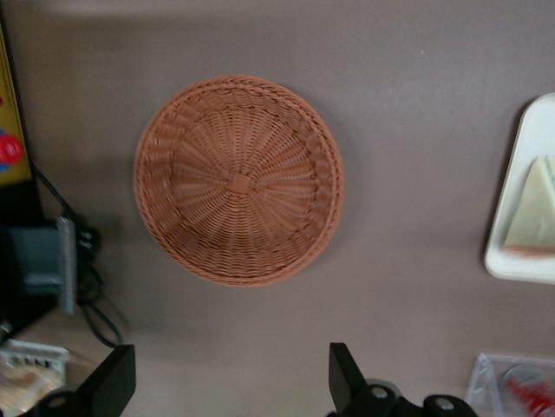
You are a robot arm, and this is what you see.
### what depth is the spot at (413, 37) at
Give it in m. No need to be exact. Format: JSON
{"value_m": 0.44}

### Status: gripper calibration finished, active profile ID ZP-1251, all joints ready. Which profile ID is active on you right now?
ZP-1251

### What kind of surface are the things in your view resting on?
A plain, smooth greyish-brown surface

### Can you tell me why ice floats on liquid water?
Ice floats because it is less dense than liquid water.

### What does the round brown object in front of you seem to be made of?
It seems to be made of woven wicker or a wicker-like material.

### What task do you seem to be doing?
Possibly picking and placing food items

